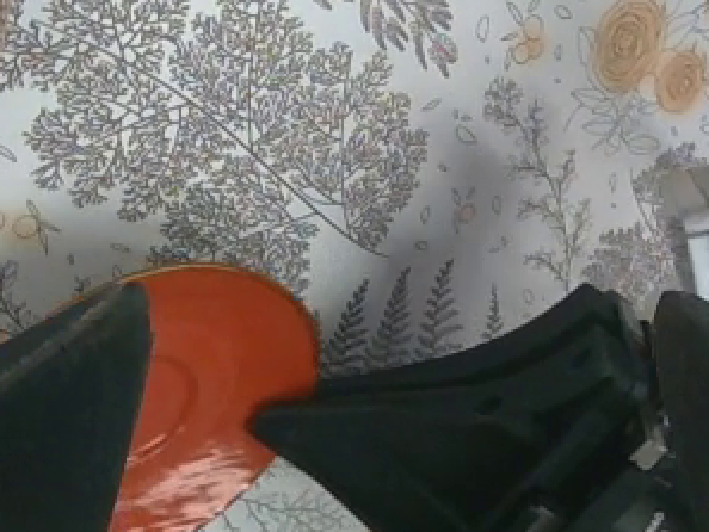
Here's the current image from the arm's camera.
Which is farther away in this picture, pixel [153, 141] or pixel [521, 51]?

Pixel [521, 51]

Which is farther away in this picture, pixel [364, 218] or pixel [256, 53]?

Pixel [364, 218]

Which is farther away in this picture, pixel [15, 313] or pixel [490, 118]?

Pixel [490, 118]

